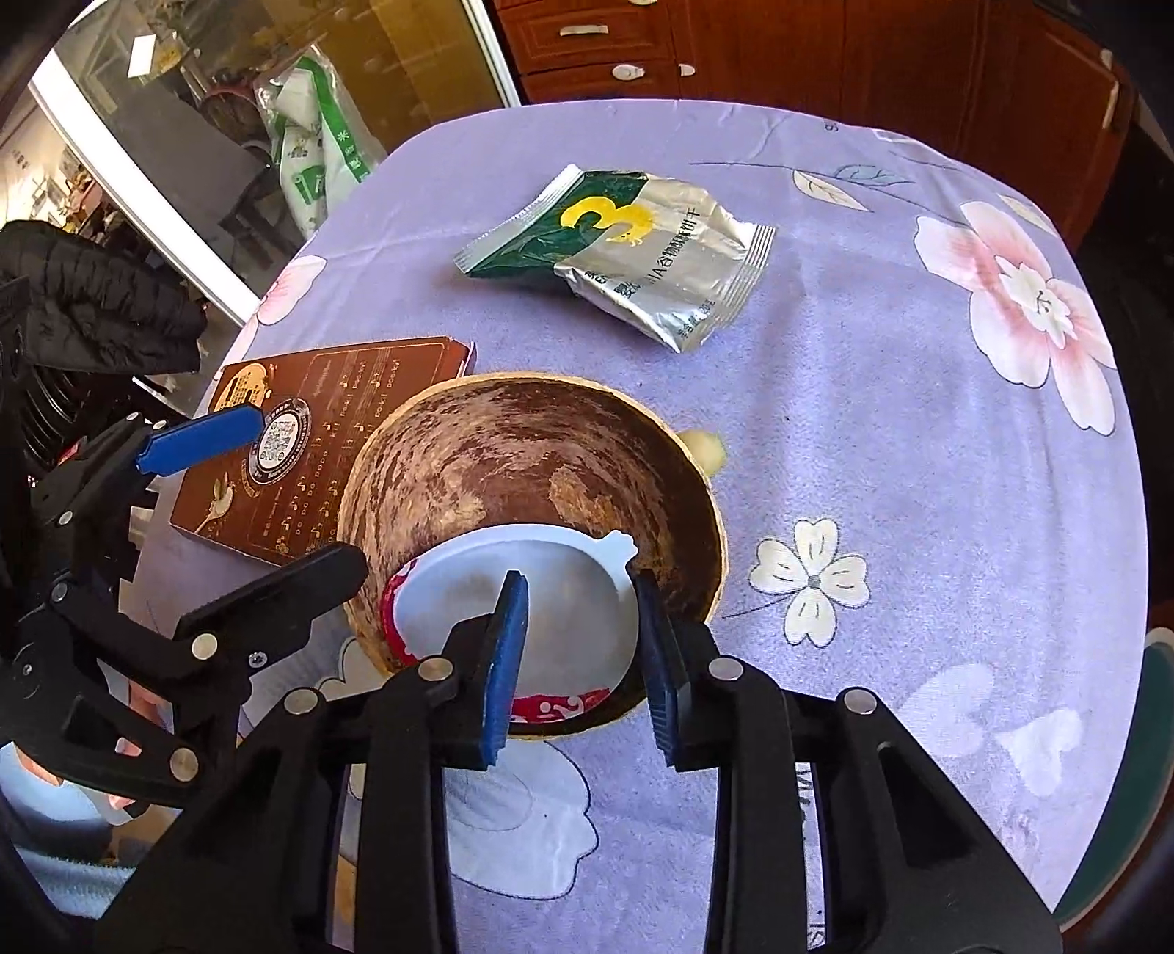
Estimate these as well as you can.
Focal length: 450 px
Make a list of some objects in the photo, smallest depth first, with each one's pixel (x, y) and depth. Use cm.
- brown coconut shell bowl: [472, 453], 13.0 cm
- brown cardboard box: [275, 500], 15.2 cm
- green silver snack packet: [659, 255], 18.1 cm

